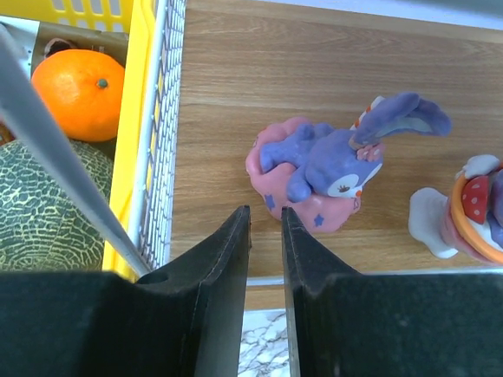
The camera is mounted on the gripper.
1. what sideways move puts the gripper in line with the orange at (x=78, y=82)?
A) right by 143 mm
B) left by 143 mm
B
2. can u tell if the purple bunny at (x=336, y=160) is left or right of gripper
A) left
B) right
B
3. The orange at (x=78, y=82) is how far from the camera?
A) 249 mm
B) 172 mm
A
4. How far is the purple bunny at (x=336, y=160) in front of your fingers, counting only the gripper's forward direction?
9 mm
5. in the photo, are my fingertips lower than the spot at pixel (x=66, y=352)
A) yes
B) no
B
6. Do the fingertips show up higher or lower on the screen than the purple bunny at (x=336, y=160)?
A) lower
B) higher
A
